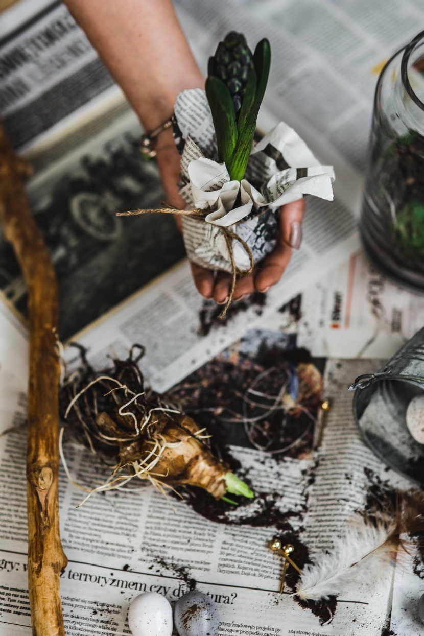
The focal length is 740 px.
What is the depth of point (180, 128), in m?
0.45
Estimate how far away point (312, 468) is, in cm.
51.7
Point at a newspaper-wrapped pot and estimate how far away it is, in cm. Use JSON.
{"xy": [244, 196], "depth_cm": 43.0}
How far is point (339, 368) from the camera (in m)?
0.54
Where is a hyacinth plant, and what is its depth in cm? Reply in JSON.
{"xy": [142, 433], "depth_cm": 48.0}
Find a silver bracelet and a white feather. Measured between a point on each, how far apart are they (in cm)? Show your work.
Silver bracelet: pixel (152, 139), depth ≈ 52.0 cm
White feather: pixel (349, 562), depth ≈ 48.1 cm
Offset across the image ≈ 31.2 cm
Depth offset = 52.0 - 48.1 = 3.9 cm
Straight-line distance = √(offset across the image² + depth offset²) = √(31.2² + 3.9²) = 31.4 cm
